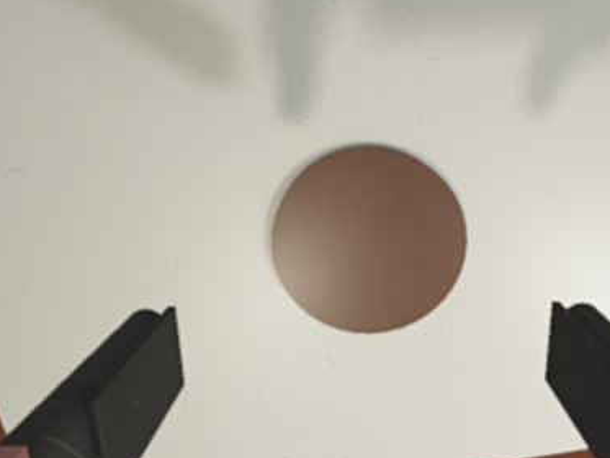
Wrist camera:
Compare the depth of the point at (x=161, y=15) and the point at (x=25, y=210). Which is farther? Format: JSON
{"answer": "point at (x=25, y=210)"}
How far away from the viewer does the coaster seen at (x=368, y=241) sit, in cm? Format: JSON
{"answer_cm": 22.3}
Tell me the distance from the viewpoint to the point at (x=594, y=255). (Unit: cm) Format: JSON
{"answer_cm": 21.7}
The point at (x=198, y=17) and the coaster seen at (x=368, y=241): distance, in cm? Format: JSON
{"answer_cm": 13.5}
From the camera's point of view, is the point at (x=424, y=128) more than 40 cm away? Format: JSON
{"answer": false}
From where this photo was taken, how far away is the point at (x=198, y=184), in cm? Format: JSON
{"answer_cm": 22.8}
Judge whether the point at (x=170, y=76) lies more than 9.8 cm away from the camera. Format: JSON
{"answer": true}
